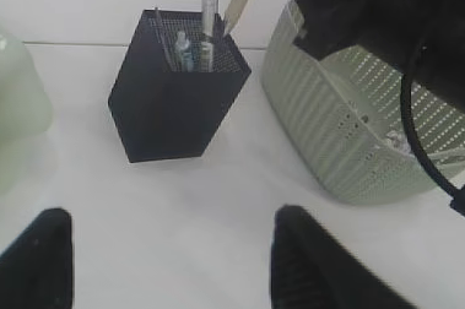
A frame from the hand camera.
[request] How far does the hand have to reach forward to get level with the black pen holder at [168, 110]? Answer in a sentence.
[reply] The fingertips would draw even with the black pen holder at [168, 110] after a forward move of 32.7 cm.
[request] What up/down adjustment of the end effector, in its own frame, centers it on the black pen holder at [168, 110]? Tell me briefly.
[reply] Move 10.9 cm down.
